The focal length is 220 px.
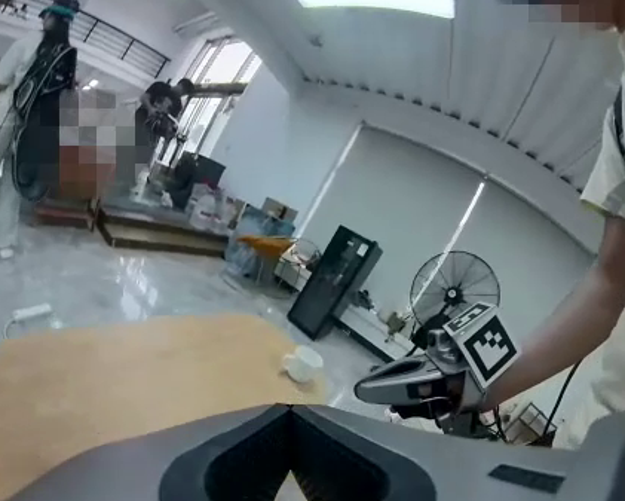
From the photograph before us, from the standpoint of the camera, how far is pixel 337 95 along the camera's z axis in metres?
3.326

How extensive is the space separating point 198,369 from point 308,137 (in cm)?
369.2

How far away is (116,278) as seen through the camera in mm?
1324

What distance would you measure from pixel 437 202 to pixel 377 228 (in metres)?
0.836

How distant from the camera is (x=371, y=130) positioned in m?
3.171

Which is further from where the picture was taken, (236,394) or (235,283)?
(235,283)

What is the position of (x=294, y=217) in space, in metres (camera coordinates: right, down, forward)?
(-0.259, -0.486, 3.310)

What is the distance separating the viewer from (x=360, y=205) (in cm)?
311.8

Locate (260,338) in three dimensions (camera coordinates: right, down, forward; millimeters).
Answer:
(-203, 343, 813)

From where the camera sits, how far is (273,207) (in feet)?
11.216

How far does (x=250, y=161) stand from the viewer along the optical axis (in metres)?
3.924

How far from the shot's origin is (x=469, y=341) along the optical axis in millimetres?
200

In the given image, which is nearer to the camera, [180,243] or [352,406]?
[352,406]

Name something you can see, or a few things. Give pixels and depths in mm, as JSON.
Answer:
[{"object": "tabletop", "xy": [112, 387], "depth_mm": 306}]

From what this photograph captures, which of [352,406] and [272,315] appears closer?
[352,406]

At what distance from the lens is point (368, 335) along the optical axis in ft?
8.471

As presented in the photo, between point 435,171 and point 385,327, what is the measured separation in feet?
6.956

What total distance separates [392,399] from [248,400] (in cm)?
44.2
